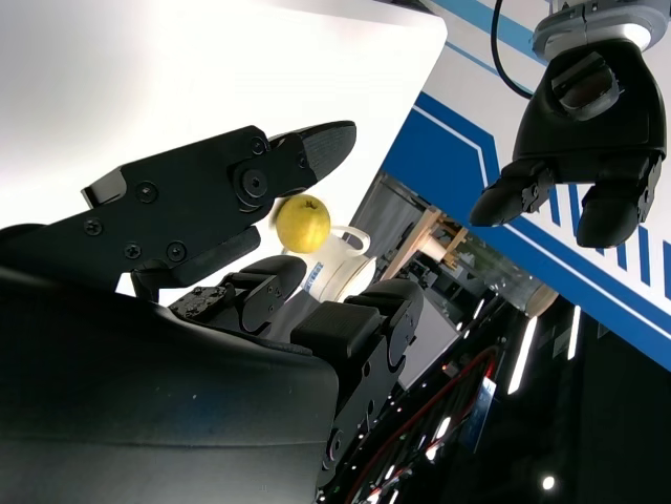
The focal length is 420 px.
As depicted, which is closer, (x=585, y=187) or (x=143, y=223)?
(x=143, y=223)

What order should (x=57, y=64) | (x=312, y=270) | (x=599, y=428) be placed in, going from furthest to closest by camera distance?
(x=599, y=428) > (x=312, y=270) > (x=57, y=64)

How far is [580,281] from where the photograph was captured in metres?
1.242

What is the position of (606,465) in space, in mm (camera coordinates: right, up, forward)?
(2137, -1679, 3256)

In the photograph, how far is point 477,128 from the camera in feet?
3.939

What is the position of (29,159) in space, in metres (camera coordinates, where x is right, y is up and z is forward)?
(-0.145, 0.045, 0.192)

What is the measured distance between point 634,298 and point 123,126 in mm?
1360

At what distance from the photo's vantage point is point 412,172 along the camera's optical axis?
1.378 metres

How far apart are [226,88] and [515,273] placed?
161.8 centimetres

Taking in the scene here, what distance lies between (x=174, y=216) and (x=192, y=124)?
0.215m

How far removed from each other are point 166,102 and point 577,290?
133.0 centimetres

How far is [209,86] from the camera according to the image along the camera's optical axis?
0.260 metres

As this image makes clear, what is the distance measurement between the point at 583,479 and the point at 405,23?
4.060 metres

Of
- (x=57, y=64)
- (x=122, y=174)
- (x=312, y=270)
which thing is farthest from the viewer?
(x=312, y=270)

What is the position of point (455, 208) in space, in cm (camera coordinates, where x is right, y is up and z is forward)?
(38.2, 15.2, 135.2)

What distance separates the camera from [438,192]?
1.359 metres

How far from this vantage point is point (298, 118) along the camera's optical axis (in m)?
0.382

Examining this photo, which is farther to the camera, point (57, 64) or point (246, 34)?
point (246, 34)

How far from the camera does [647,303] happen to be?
45.29 inches

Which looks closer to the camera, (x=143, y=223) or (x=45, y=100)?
(x=143, y=223)

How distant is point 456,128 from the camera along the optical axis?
1.234 m

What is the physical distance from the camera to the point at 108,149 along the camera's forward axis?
226 mm

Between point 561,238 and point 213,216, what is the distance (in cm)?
132.6
